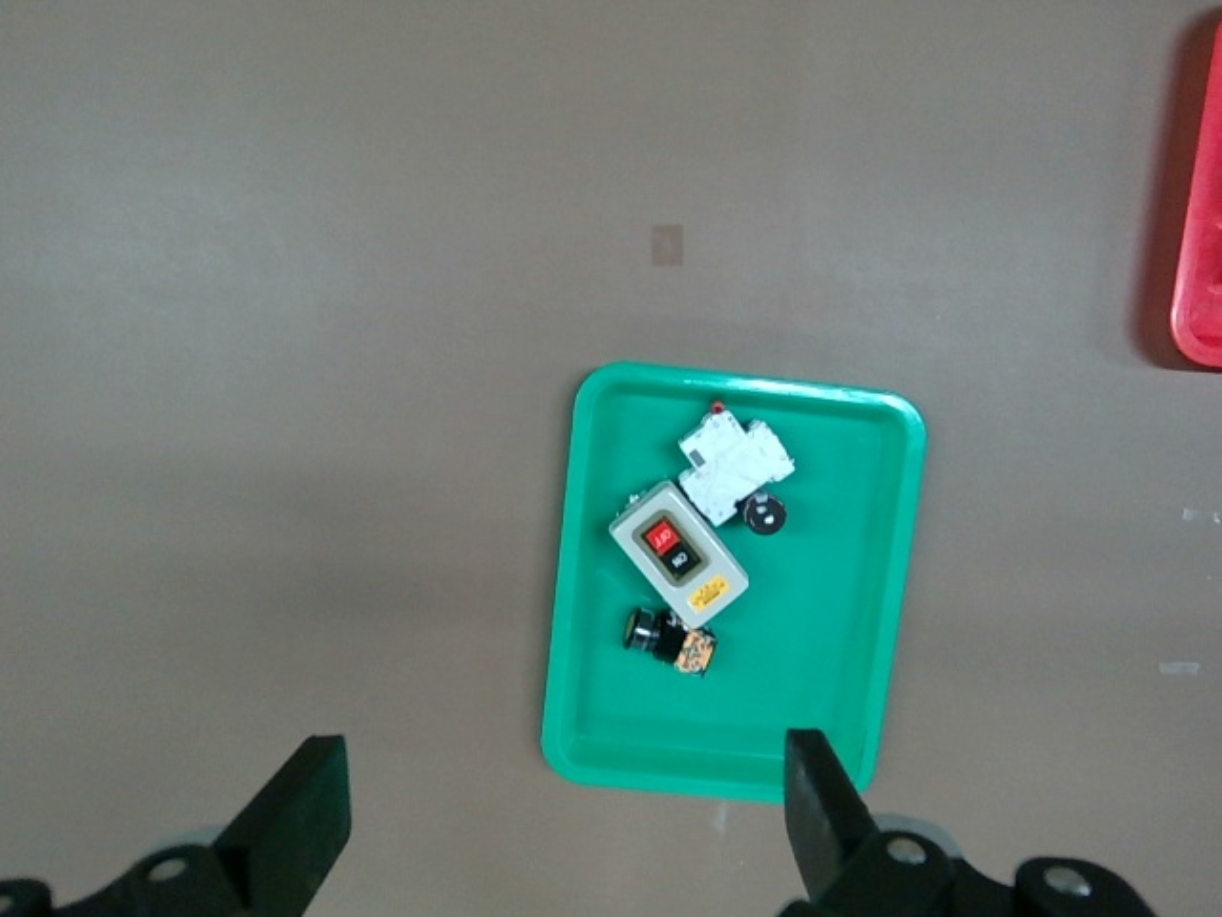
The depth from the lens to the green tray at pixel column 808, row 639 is 59.2 cm.
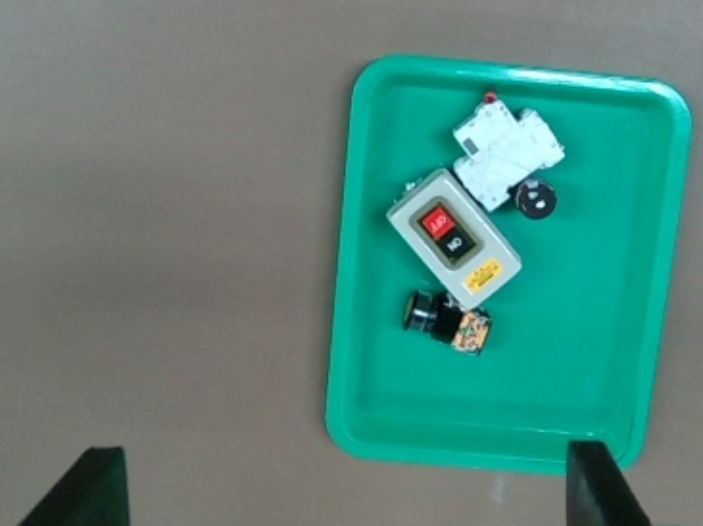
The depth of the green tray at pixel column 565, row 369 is 62.8 cm.
